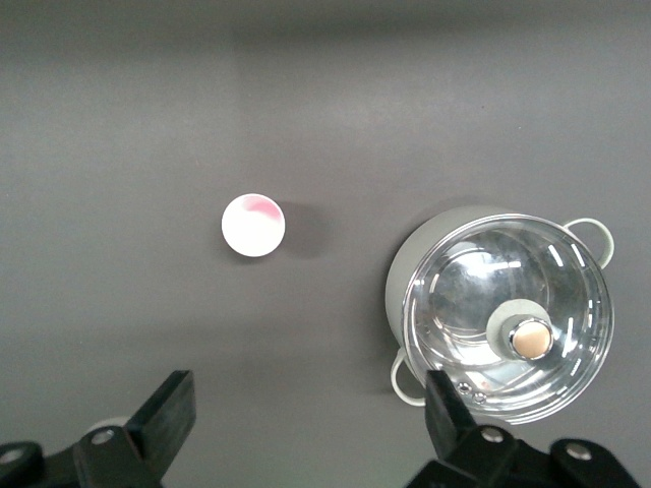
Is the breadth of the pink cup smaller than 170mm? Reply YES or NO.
YES
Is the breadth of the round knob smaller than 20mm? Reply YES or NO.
NO
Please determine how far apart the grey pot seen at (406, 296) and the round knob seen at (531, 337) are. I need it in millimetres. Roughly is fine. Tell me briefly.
About 131mm.
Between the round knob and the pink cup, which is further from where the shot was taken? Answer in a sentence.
The pink cup sits farther back.
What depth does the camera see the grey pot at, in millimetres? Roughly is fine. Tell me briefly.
Roughly 445mm.
